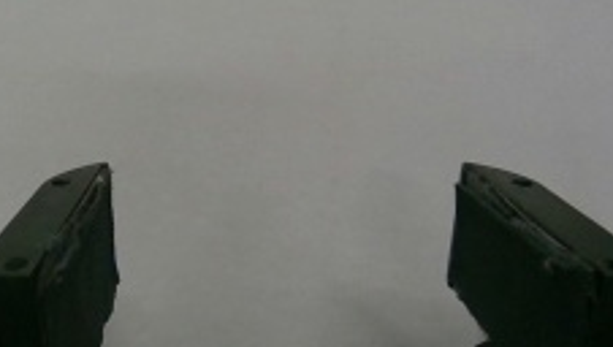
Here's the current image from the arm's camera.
Give the 3D distance separating the spot at pixel 269,12 and the spot at pixel 497,14. Round it.
0.07 meters
Distance to the spot at pixel 269,12 exceeds distance to the spot at pixel 429,218 by how much? Round it.
0.03 meters
Along the viewing direction, how far away is the spot at pixel 120,191? Round it.
0.14 meters
How far away from the viewer does the spot at pixel 497,14 sit? Round it.
0.18 meters
